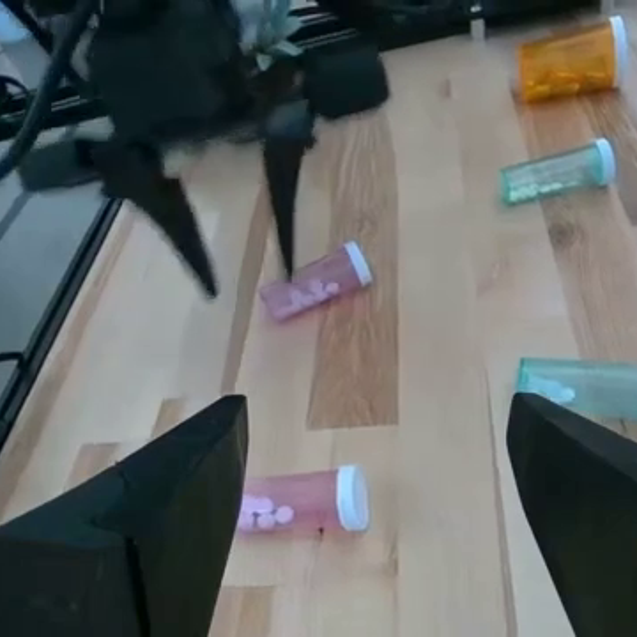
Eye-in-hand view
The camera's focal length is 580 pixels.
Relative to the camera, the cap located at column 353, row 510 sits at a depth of 23 cm.
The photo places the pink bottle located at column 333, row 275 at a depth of 34 cm.
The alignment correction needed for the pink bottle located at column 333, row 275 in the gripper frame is 1 cm left and 4 cm down.
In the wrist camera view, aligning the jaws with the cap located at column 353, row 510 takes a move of 0 cm left and 10 cm down.
